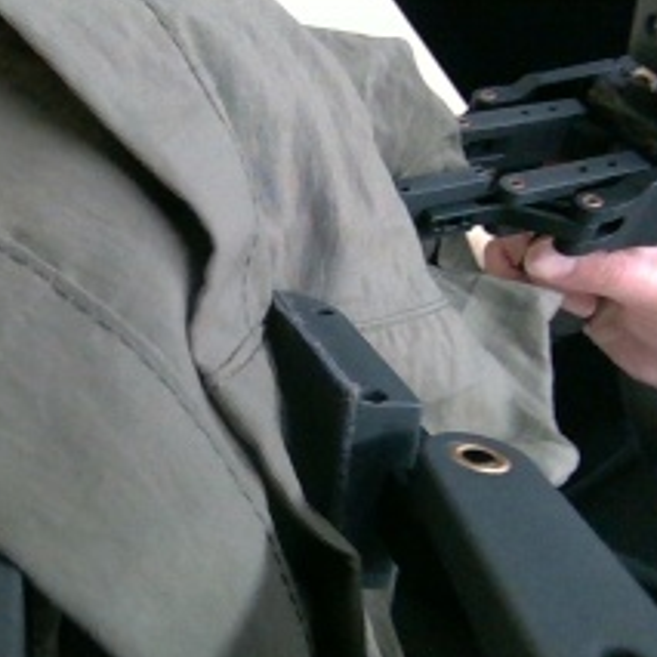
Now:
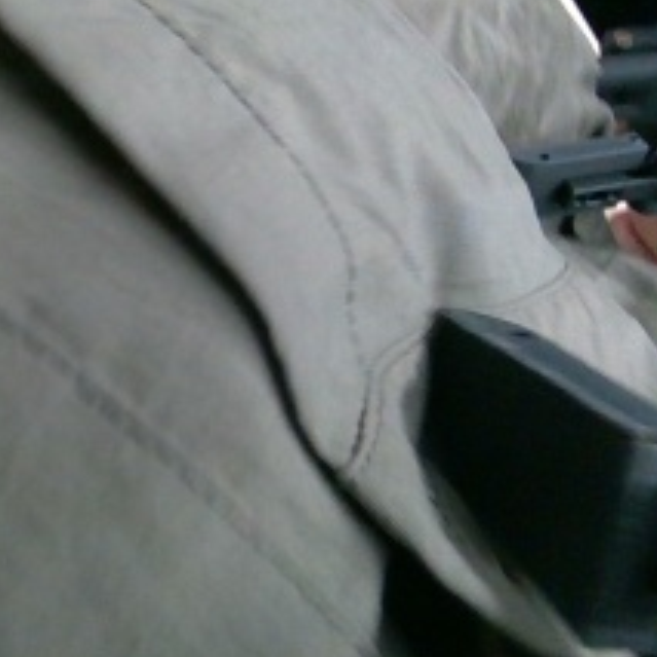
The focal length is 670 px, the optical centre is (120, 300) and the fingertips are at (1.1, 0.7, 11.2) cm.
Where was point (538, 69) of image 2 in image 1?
[401, 137]
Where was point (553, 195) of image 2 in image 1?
[417, 221]
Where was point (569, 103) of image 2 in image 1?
[430, 159]
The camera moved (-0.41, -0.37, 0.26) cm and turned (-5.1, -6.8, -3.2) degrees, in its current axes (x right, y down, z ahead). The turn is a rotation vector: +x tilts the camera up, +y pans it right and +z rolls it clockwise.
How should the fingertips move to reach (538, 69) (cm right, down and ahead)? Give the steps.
In image 1: (401, 137)
Lens distortion: too large to triangulate
Depth ≈ 20.2 cm
Right of the camera ≈ 12.8 cm
Down from the camera ≈ -7.1 cm
Offset = (right, down, depth) − fingertips = (12.8, -7.1, 20.2) − (1.1, 0.7, 11.2) = (11.7, -7.8, 9.0) cm
Between the fingers? no
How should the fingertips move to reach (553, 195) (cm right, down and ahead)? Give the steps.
In image 1: (417, 221)
Lens distortion: small, but the point shifts too little to triangulate reliably
Depth ≈ 18.9 cm
Right of the camera ≈ 12.4 cm
Down from the camera ≈ -3.0 cm
Offset = (right, down, depth) − fingertips = (12.4, -3.0, 18.9) − (1.1, 0.7, 11.2) = (11.3, -3.7, 7.7) cm
Between the fingers? no
